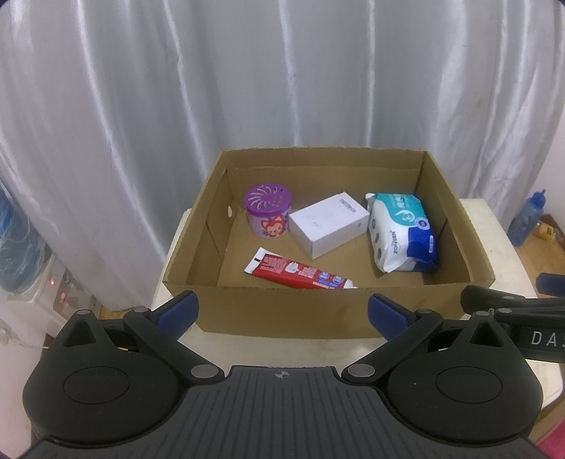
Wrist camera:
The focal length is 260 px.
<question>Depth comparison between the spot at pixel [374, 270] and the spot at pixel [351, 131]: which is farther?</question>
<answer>spot at pixel [351, 131]</answer>
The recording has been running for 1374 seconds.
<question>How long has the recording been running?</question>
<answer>It has been running for 1374 seconds.</answer>
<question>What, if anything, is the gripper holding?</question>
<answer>The gripper does not appear to be holding anything.</answer>
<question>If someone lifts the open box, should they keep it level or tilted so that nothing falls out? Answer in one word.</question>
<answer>Level</answer>
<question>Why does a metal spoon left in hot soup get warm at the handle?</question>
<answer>Metal conducts heat well, so heat travels from the soup along the spoon to the handle.</answer>
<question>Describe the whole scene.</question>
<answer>An open brown cardboard box sits on a pale surface in front of a grey curtain. Inside it are a purple container, a white box, a blue and white item and a flat red and white item. Dark gripper parts fill the bottom of the view.</answer>
